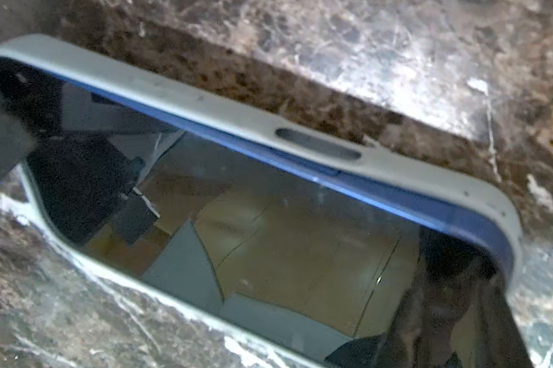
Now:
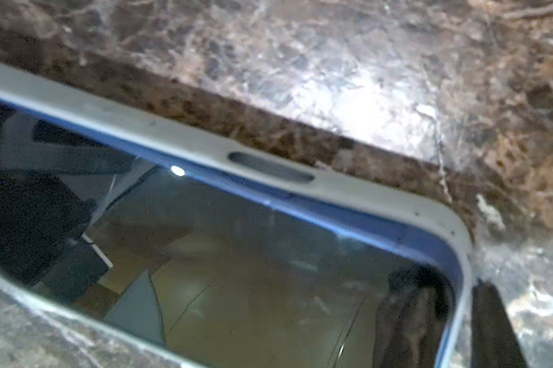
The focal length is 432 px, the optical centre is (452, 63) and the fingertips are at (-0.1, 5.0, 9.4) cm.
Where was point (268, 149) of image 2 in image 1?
[316, 124]
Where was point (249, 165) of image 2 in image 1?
[296, 141]
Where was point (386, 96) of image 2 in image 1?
[437, 70]
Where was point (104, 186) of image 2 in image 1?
[151, 143]
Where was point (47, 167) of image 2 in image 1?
[100, 128]
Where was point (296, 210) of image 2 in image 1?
[343, 187]
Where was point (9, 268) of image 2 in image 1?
[66, 232]
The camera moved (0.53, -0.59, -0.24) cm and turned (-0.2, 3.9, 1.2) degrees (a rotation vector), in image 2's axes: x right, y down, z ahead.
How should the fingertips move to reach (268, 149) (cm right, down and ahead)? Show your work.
Same point in image 1: (316, 124)
Lens distortion: small
Corrected for the turn = (316, 124) rotated by (0.2, -3.9, -1.2) degrees = (284, 127)
Parallax in y = 127 − 149 = -22 px
Pixels from centre = 127 − 63 = 64 px
Depth = (focal length × move down − pixels from centre × move ahead) / parallax = (432 × (-0.59) − 64 × (-0.24)) / (-22) = (-254.88 − (-15.36)) / (-22) = -239.52 / (-22) = 10.9 cm
Right of the camera ≈ -4.7 cm
Down from the camera ≈ 2.0 cm
From the fingertips = (right, down, depth) − fingertips = (-4.7, 2.0, 10.9) − (-0.1, 5.0, 9.4) = (-4.6, -3.0, 1.5) cm
Between the fingers? no
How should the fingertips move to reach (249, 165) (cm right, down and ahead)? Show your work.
Same point in image 1: (296, 141)
Lens distortion: small, but non-square pixels can throw off triangulation
Estimated depth ≈ 10.4 cm
Right of the camera ≈ -4.9 cm
Down from the camera ≈ 2.3 cm
From the fingertips = (right, down, depth) − fingertips = (-4.9, 2.3, 10.4) − (-0.1, 5.0, 9.4) = (-4.8, -2.7, 1.0) cm
Between the fingers? no
